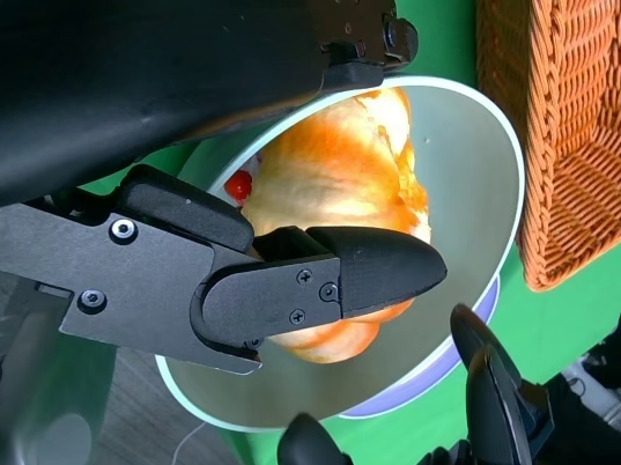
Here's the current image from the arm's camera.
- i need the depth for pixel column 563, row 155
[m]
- 0.382 meters
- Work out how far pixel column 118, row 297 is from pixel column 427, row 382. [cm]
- 43.7 centimeters
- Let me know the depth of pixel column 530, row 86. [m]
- 0.223 meters
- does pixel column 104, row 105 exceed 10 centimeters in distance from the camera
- no
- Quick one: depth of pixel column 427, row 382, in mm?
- 479 millimeters
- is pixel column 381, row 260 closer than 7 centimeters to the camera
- no
